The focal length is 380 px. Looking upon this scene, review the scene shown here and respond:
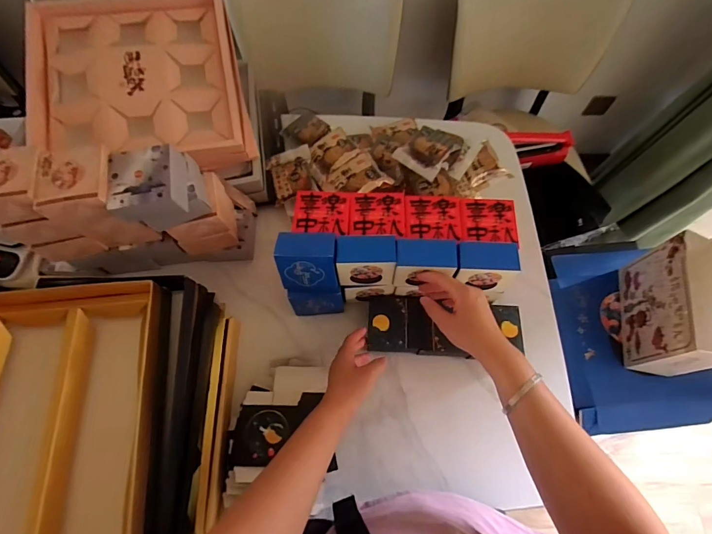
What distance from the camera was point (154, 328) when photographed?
0.51m

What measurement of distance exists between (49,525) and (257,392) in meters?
0.27

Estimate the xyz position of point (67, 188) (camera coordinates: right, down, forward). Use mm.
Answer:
(-367, -101, 496)

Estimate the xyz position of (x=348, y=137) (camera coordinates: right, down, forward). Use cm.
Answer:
(-1.4, -26.4, 77.2)

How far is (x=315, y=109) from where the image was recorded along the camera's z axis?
1.24 meters

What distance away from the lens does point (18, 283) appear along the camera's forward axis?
67.2cm

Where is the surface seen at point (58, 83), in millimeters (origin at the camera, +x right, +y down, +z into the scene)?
(-511, -317, 665)

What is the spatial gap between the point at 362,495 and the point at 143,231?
0.52 meters

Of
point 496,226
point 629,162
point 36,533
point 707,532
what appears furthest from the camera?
point 629,162

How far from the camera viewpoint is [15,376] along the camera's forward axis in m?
0.52

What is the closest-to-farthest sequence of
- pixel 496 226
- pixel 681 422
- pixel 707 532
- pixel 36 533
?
pixel 36 533 < pixel 496 226 < pixel 681 422 < pixel 707 532

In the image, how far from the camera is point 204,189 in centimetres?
60.0

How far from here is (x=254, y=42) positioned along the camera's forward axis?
1055 millimetres

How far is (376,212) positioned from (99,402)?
456mm

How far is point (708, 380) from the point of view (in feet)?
2.71

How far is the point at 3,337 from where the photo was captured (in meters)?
0.51

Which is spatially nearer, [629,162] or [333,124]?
[333,124]

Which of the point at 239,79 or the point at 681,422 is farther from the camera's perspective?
the point at 681,422

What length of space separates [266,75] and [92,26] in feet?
1.67

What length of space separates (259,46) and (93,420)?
99.1 cm

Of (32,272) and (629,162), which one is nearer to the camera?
(32,272)

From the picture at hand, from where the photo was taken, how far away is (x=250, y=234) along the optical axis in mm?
730

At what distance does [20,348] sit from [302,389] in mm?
382
